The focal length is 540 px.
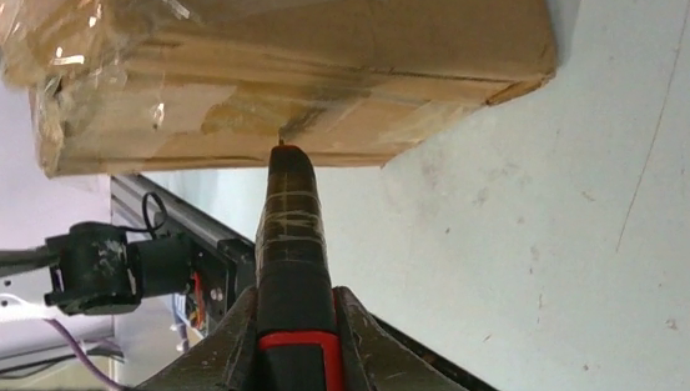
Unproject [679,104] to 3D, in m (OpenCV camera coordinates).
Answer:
(0.132, -0.036, 0.225)

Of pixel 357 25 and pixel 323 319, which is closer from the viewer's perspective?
pixel 323 319

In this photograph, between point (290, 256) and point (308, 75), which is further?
point (308, 75)

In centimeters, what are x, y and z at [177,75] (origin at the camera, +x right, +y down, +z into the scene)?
(-5.3, -3.8, 16.9)

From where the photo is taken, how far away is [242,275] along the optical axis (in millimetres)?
501

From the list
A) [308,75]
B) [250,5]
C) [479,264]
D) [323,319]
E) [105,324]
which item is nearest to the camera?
[323,319]

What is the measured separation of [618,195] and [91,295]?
0.43 m

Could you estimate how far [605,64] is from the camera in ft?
0.81

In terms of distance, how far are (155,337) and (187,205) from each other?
0.23 metres

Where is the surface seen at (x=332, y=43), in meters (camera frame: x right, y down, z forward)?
(-0.005, -0.051, 0.186)

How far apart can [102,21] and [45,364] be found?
831 mm

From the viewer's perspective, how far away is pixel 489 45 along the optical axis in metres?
0.23

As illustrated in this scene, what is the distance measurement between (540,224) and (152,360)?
625 millimetres

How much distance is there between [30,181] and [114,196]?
0.12 metres

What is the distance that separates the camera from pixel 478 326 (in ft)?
1.00

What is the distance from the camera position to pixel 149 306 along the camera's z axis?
28.43 inches

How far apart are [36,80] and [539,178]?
0.729 ft

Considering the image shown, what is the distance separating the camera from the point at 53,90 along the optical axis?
0.555 ft

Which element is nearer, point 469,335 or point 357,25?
point 357,25

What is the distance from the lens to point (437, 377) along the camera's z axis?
0.08m

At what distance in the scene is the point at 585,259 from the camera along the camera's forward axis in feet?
0.84

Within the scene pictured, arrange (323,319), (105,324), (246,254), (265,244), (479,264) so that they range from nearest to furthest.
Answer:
1. (323,319)
2. (265,244)
3. (479,264)
4. (246,254)
5. (105,324)

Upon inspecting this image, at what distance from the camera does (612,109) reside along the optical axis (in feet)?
0.80
